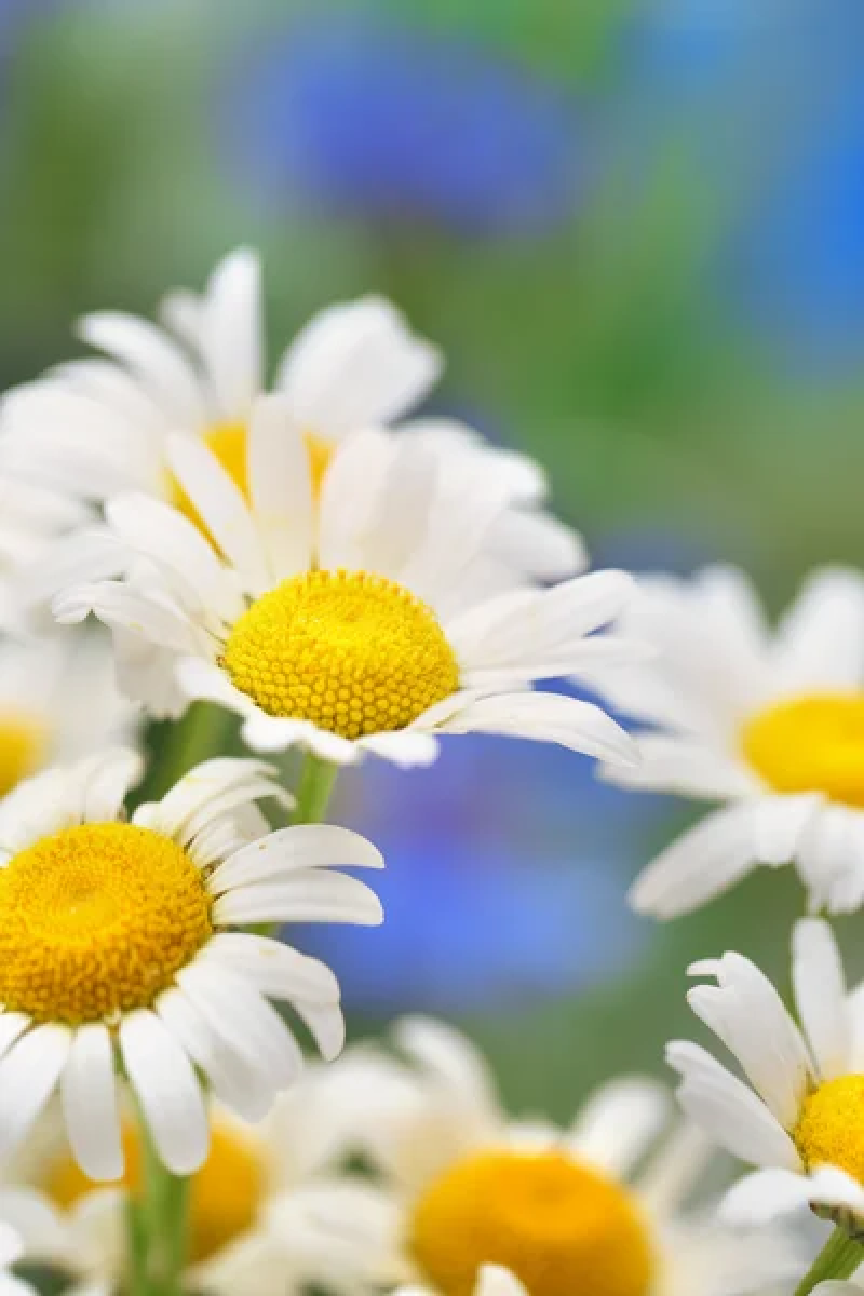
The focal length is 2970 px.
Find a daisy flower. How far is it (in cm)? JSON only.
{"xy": [348, 608], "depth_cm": 21.5}
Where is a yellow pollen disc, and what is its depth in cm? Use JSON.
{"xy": [342, 653], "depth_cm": 20.7}
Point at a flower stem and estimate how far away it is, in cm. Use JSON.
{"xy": [307, 808], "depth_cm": 21.3}
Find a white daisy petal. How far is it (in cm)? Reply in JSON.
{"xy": [545, 724], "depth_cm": 20.0}
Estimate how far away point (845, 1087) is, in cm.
20.6
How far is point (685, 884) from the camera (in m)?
0.230
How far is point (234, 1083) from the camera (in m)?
0.192
